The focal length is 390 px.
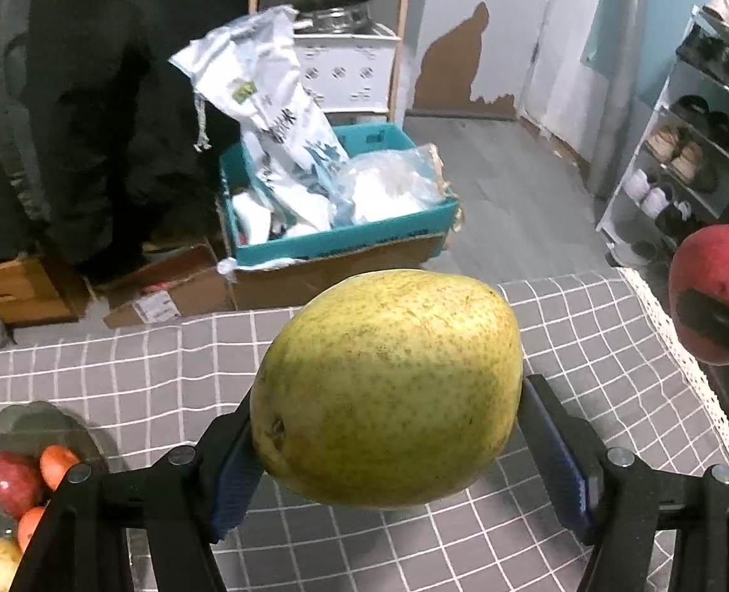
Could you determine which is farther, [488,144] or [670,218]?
[488,144]

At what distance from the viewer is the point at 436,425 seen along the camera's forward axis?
2.81 inches

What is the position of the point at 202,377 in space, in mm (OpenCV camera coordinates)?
(-152, 77, 336)

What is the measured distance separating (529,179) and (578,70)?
0.62 meters

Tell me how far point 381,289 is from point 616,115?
1.55 metres

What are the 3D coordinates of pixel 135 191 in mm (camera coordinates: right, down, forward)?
(-395, -171, 562)

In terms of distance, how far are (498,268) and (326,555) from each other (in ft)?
2.96

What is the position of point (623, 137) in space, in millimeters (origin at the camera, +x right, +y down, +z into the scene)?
(987, -604, 1153)

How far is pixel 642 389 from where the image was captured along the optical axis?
0.37 m

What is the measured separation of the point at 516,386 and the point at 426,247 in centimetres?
55.7

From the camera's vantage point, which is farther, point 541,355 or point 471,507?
point 541,355

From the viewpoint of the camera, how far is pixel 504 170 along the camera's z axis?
1.38 metres

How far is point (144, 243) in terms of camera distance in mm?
790

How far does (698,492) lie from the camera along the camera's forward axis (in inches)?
2.07

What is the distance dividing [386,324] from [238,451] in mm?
44

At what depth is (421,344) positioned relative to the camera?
0.07m

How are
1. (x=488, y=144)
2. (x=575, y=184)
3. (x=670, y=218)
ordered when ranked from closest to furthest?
(x=670, y=218) → (x=575, y=184) → (x=488, y=144)

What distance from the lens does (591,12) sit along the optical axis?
1.10 meters

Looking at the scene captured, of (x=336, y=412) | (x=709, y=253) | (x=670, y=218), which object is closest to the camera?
(x=336, y=412)

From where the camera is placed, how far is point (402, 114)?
1.10m

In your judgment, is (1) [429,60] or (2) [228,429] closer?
(2) [228,429]

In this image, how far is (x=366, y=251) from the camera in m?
0.58

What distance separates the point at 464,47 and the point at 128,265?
1525 mm
